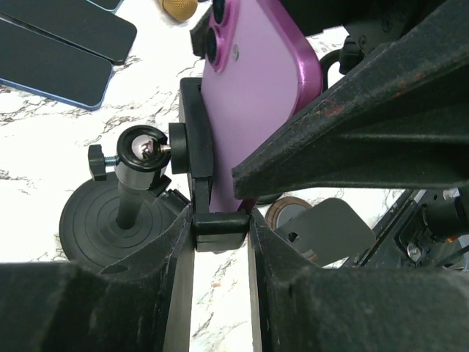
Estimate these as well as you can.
Q: Should the end effector go left or right so it's aligned with the purple phone at (x=262, y=73)?
A: right
Q: Am I to the right of the black phone at (x=77, y=22), meaning I should slide left?
A: yes
Q: Work out how far left or right the golden-brown microphone is from the claw. In inches, please. Just the number. Use signs: + is right.
A: -2.8
